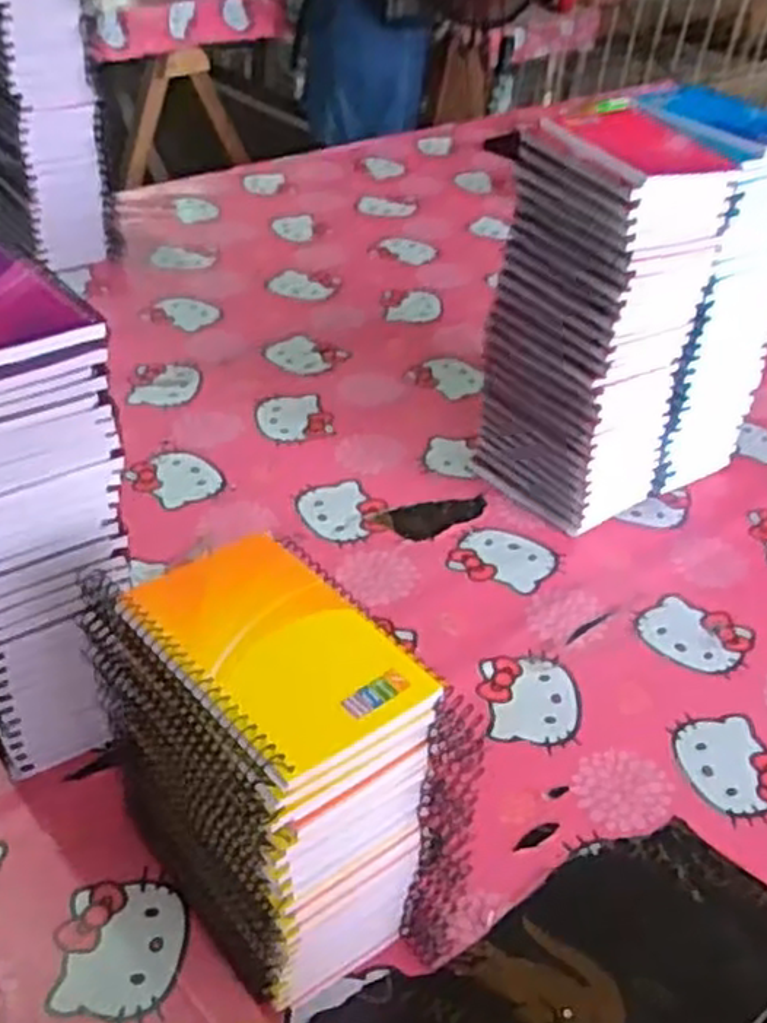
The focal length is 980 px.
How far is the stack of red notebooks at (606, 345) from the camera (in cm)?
78.3
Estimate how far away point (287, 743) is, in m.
0.449
